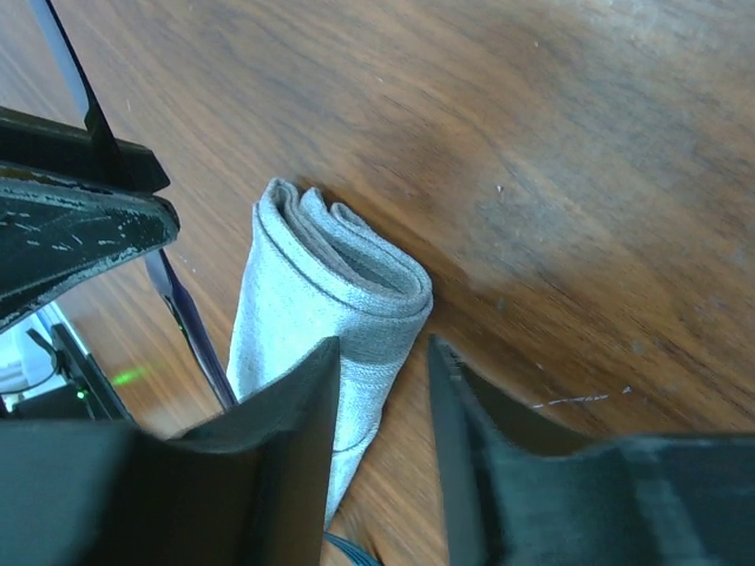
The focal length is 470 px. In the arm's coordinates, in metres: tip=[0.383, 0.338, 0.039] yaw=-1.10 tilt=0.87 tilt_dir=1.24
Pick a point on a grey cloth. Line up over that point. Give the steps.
Grey cloth: at (323, 277)
Going straight down, the gripper lands at: (387, 343)
Error right in the image ≈ -0.018 m
Error up in the image ≈ 0.022 m
Image right, in the arm's axes = (cos(yaw), sin(yaw)) = (cos(-1.10), sin(-1.10)) = (0.454, -0.891)
Image up, in the arm's axes = (-sin(yaw), cos(yaw)) = (0.891, 0.454)
Move = error right · image right + error up · image up = -0.018 · (0.454, -0.891) + 0.022 · (0.891, 0.454) = (0.011, 0.026) m
New position = tip + move = (0.383, 0.338) + (0.011, 0.026) = (0.394, 0.364) m
Length of the move = √(0.011² + 0.026²) = 0.028 m
Lined up to begin with (within 0.02 m)? 0.028 ≥ 0.02, so no
